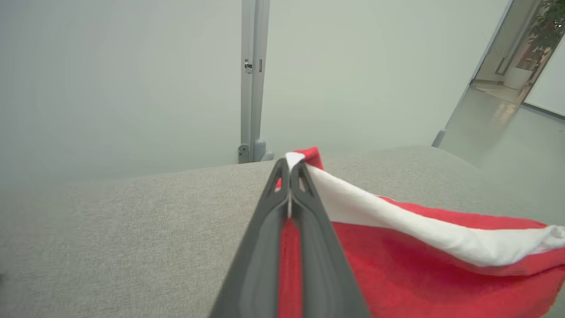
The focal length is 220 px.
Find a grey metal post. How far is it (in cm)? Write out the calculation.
Pixel: (247, 80)
Edge pixels: (241, 81), (263, 81)
Span in the image = 263 - 241 = 22 px
Physical span: about 6.7 cm
Distance from the camera = focal length * physical span / span in the image = 220 * 6.7 / 22 = 67.0 cm
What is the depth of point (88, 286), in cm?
20.0
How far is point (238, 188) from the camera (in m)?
0.347
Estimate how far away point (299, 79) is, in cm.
67.9
